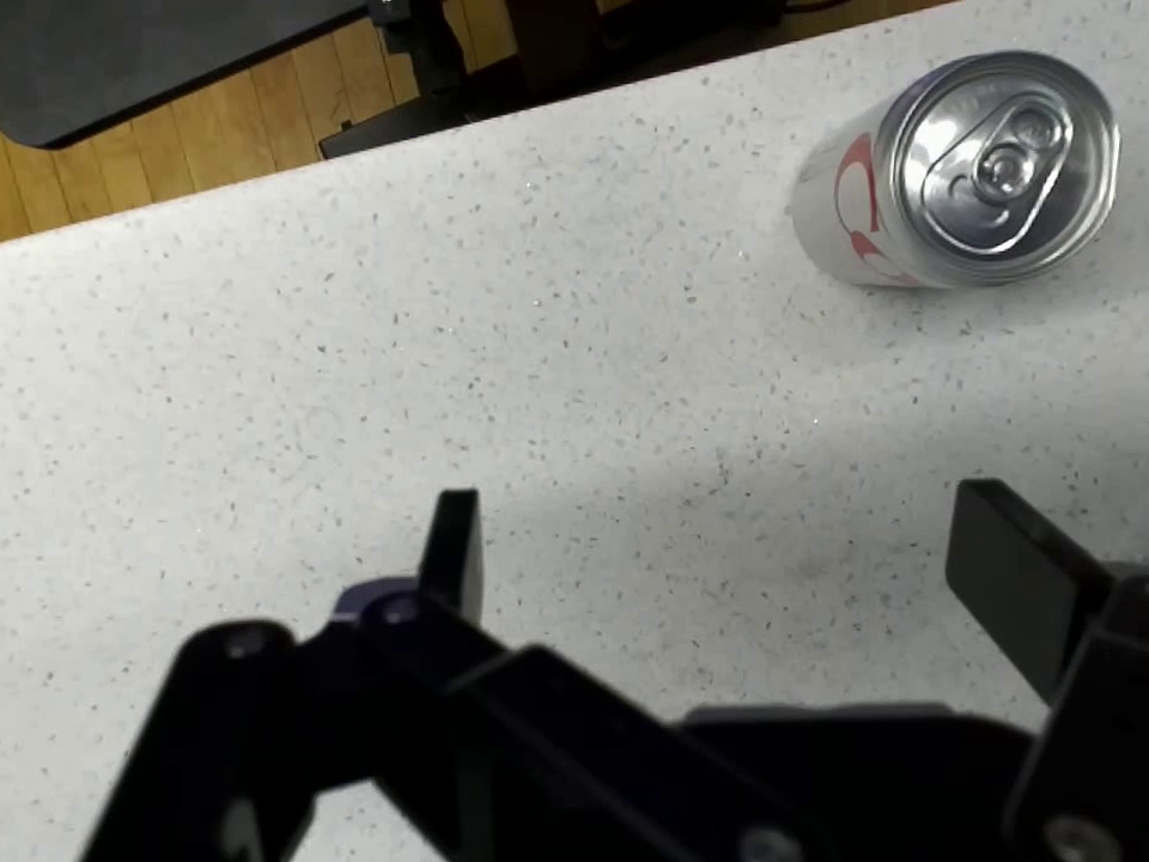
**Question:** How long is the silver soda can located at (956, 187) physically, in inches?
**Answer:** That's around 4.0 in.

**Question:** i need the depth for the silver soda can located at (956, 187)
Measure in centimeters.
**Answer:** The camera is 21.2 cm from the silver soda can located at (956, 187).

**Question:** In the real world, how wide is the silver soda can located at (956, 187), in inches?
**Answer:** Somewhere near 2.1 in.

